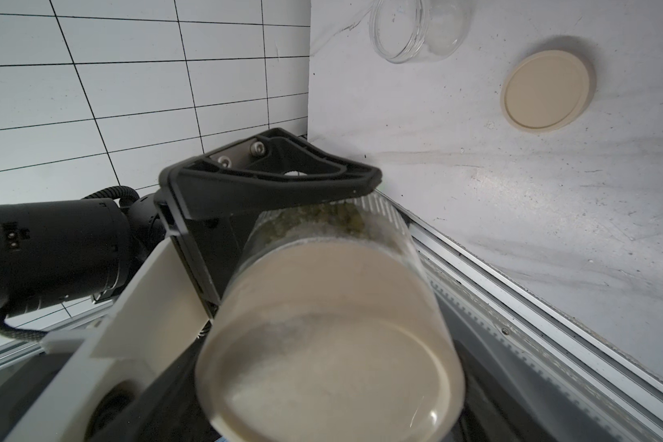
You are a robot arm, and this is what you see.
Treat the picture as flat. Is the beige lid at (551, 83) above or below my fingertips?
above
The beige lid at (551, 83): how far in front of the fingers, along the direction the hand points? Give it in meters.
0.243m
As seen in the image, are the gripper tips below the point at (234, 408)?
no
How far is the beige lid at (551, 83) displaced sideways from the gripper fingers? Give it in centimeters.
23.0cm right
